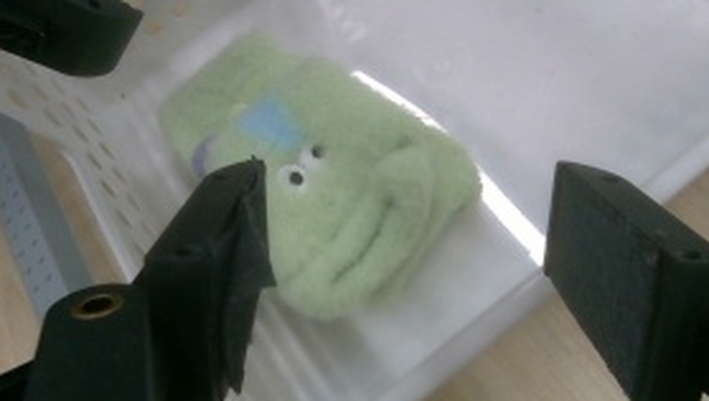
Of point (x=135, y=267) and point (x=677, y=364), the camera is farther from point (x=135, y=267).
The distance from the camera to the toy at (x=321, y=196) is 17.8 centimeters.
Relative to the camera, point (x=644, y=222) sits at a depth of 7.5 centimeters.
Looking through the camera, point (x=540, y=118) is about 21.7 centimeters away.
